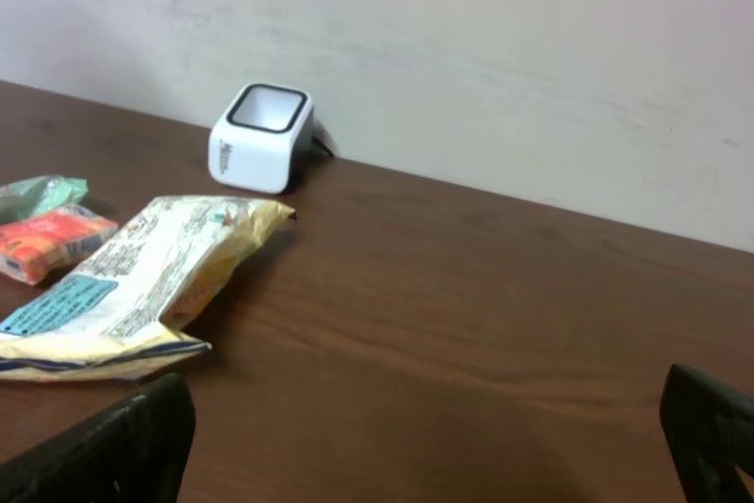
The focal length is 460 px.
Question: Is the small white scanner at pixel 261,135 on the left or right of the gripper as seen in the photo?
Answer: Left

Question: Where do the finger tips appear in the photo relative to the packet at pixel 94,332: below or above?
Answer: Below

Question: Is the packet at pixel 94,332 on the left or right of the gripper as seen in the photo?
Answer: Left

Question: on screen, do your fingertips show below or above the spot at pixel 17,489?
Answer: Above

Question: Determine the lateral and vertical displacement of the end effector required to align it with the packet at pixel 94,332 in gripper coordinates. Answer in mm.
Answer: 176 millimeters left / 73 millimeters down

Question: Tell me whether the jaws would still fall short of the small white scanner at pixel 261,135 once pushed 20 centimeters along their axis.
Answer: Yes

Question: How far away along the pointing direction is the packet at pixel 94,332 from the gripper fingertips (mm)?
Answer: Approx. 131 millimeters

